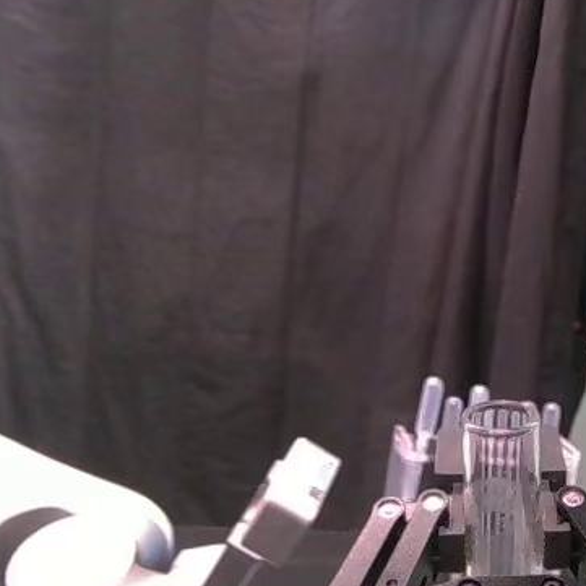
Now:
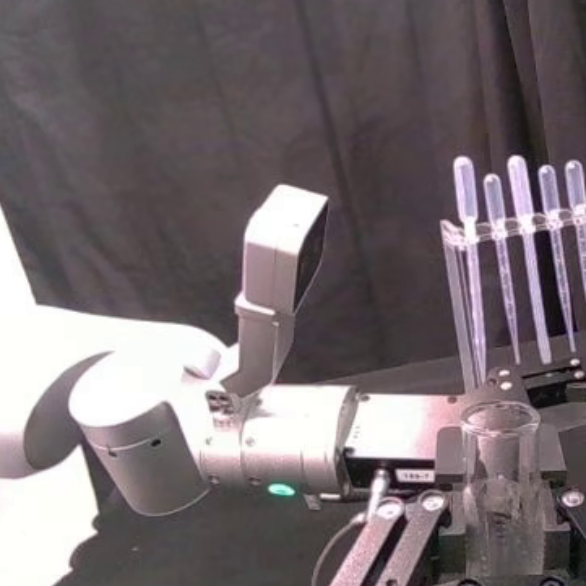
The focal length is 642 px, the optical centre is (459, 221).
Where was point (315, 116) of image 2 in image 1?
[283, 230]
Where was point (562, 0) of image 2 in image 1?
[545, 216]
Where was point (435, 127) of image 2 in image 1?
[393, 275]
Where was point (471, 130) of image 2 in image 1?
[426, 290]
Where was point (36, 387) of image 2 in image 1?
out of view
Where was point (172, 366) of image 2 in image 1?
[124, 551]
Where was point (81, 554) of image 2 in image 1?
out of view
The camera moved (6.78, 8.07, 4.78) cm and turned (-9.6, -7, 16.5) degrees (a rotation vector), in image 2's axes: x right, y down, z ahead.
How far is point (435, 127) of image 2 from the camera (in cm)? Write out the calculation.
In image 1: (393, 275)
Lens distortion: small
Corrected for the turn = (393, 275) rotated by (9.6, 7, -16.5) degrees = (473, 174)
Shift in y = 174 − 127 = 47 px
Pixels from centre = 174 − 221 = -47 px
Depth = (focal length × move down − pixels from centre × move ahead) ÷ shift = (642 × 8.07 − (-47) × 4.78) ÷ 47 = (5180.94 − (-224.66)) ÷ 47 = 5405.6 ÷ 47 = 115.0 cm
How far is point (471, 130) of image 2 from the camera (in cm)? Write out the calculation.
In image 1: (426, 290)
Lens distortion: small
Corrected for the turn = (426, 290) rotated by (9.6, 7, -16.5) degrees = (509, 179)
Shift in y = 179 − 130 = 49 px
Pixels from centre = 179 − 221 = -42 px
Depth = (focal length × move down − pixels from centre × move ahead) ÷ shift = (642 × 8.07 − (-42) × 4.78) ÷ 49 = (5180.94 − (-200.76)) ÷ 49 = 5381.7 ÷ 49 = 109.8 cm
